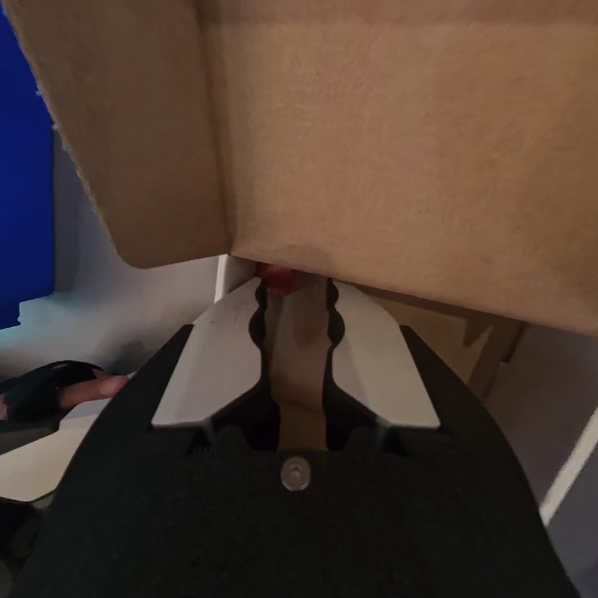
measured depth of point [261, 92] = 2.9 inches
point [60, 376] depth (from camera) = 5.2 inches
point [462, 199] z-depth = 2.8 inches
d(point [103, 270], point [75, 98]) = 7.6 inches
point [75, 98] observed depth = 2.1 inches
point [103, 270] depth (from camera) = 8.1 inches
